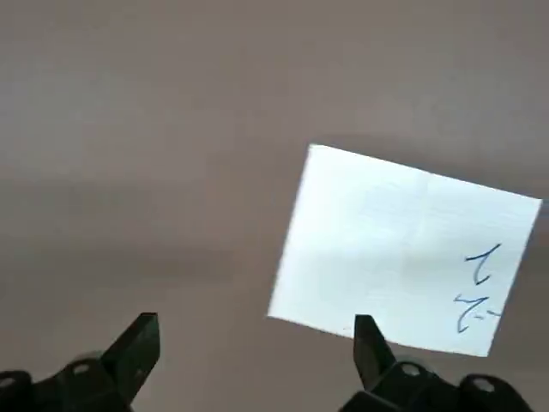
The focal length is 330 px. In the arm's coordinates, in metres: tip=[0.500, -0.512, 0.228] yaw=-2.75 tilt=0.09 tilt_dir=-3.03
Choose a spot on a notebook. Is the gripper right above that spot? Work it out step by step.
Notebook: pixel (404, 244)
Where the gripper would land: (255, 225)
Gap right in the picture ≈ 0.171 m
Gap up in the picture ≈ -0.023 m
Picture right, in the arm's axes = (cos(yaw), sin(yaw)) = (cos(-2.75), sin(-2.75)) = (-0.924, -0.382)
Picture up, in the arm's axes = (-sin(yaw), cos(yaw)) = (0.382, -0.924)
Move = gap right × picture right + gap up × picture up = 0.171 × (-0.924, -0.382) + (-0.023) × (0.382, -0.924) = (-0.167, -0.044) m
Goal = tip + move = (0.500, -0.512) + (-0.167, -0.044) = (0.333, -0.556) m
Distance to move = √((-0.167)² + (-0.044)²) = 0.173 m
Lined up (within 0.02 m)? 0.173 ≥ 0.02, so no
